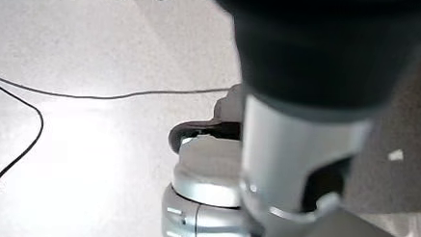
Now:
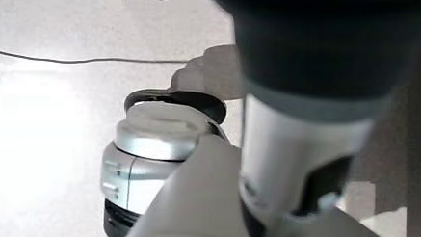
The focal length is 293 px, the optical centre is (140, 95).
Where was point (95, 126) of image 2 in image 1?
[141, 161]
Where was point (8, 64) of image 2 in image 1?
[54, 104]
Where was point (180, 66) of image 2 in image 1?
[221, 95]
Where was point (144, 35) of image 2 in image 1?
[183, 66]
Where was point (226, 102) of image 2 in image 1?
hidden
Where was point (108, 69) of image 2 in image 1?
[150, 103]
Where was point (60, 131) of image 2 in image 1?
[106, 168]
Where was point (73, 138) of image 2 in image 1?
[120, 174]
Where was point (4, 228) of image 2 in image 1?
out of view
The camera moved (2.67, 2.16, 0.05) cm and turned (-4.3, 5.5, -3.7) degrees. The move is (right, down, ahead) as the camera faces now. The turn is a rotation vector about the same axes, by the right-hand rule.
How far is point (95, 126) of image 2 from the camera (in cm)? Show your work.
In image 1: (141, 161)
Lens distortion: small
Corrected for the turn = (141, 161) rotated by (4.3, -5.5, 3.7) degrees = (109, 138)
Disparity in x = 109 - 95 = 14 px
Pixels from centre = 109 - 140 = -31 px
Depth = (focal length * move right - pixels from centre * move ahead) / disparity = (293 * 2.67 - (-31) * 0.05) / 14 = (782.31 - (-1.55)) / 14 = 783.86 / 14 = 56.0 cm
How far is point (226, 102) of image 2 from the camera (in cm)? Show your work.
In image 1: hidden, so can't triangulate
Estimated depth ~ 57.6 cm
